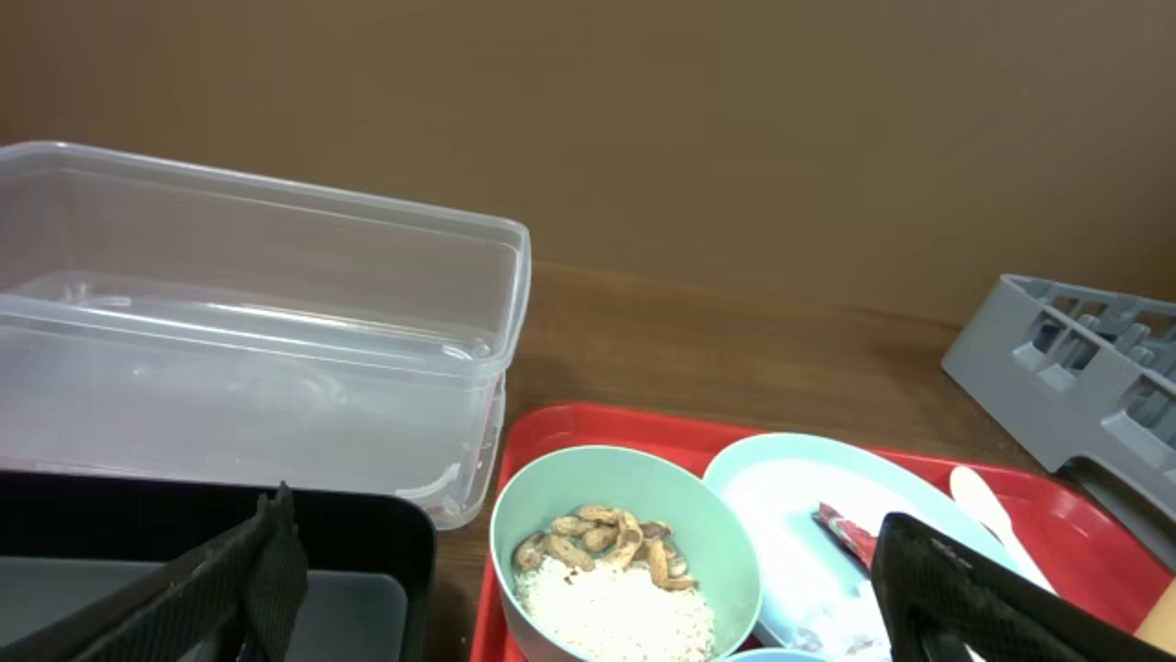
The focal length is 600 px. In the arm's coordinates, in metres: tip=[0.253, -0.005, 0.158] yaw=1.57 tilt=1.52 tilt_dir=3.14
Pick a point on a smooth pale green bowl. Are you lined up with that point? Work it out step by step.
Smooth pale green bowl: pixel (590, 475)
Spot straight below the gripper: below the picture
Error right in the picture ≈ 0.028 m
Error up in the picture ≈ 0.165 m
Picture right, in the arm's axes = (cos(yaw), sin(yaw)) = (cos(1.57), sin(1.57)) = (0.001, 1.000)
Picture up, in the arm's axes = (-sin(yaw), cos(yaw)) = (-1.000, 0.001)
Move = error right × picture right + error up × picture up = 0.028 × (0.001, 1.000) + 0.165 × (-1.000, 0.001) = (-0.165, 0.028) m
Goal = tip + move = (0.253, -0.005) + (-0.165, 0.028) = (0.088, 0.023) m
Distance to move = √((-0.165)² + 0.028²) = 0.167 m
Lined up (within 0.02 m)? 0.167 ≥ 0.02, so no
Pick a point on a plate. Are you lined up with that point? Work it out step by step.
Plate: pixel (778, 471)
Spot straight below the gripper: below the picture
Error right in the picture ≈ 0.155 m
Error up in the picture ≈ 0.222 m
Picture right, in the arm's axes = (cos(yaw), sin(yaw)) = (cos(1.57), sin(1.57)) = (0.001, 1.000)
Picture up, in the arm's axes = (-sin(yaw), cos(yaw)) = (-1.000, 0.001)
Move = error right × picture right + error up × picture up = 0.155 × (0.001, 1.000) + 0.222 × (-1.000, 0.001) = (-0.222, 0.155) m
Goal = tip + move = (0.253, -0.005) + (-0.222, 0.155) = (0.031, 0.150) m
Distance to move = √((-0.222)² + 0.155²) = 0.271 m
Lined up (within 0.02 m)? 0.271 ≥ 0.02, so no
